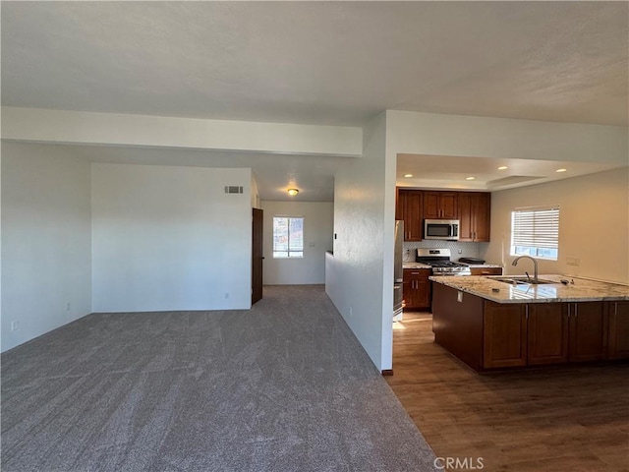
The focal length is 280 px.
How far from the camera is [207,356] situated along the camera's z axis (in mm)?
3336

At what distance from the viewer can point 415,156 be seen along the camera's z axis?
3.11m

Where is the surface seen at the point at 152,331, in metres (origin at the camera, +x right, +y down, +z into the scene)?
(-2.37, 1.41, 4.11)

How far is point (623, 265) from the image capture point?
3.43m

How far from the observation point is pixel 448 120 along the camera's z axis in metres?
3.02

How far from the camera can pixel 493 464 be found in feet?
5.95

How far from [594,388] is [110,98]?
18.1ft

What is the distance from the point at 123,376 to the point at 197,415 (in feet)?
3.79

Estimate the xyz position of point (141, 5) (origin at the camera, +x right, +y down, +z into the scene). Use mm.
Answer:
(-955, -1268, 1539)

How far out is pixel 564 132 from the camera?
10.5ft

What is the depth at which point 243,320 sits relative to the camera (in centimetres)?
471

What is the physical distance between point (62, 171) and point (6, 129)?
3.91 ft

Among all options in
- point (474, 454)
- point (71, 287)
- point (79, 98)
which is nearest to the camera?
point (474, 454)

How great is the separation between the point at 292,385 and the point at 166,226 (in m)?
3.81

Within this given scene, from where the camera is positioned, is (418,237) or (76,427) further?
(418,237)

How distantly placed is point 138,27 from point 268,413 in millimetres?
2888

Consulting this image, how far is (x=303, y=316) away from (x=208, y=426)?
9.47 feet

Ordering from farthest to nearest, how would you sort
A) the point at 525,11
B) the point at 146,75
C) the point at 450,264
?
the point at 450,264 → the point at 146,75 → the point at 525,11

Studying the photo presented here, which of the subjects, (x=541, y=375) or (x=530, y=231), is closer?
(x=541, y=375)

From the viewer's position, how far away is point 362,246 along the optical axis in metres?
3.67

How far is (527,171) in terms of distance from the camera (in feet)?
12.4

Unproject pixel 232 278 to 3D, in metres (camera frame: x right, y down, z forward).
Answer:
(-1.55, 0.81, 5.27)

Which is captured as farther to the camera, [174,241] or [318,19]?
[174,241]
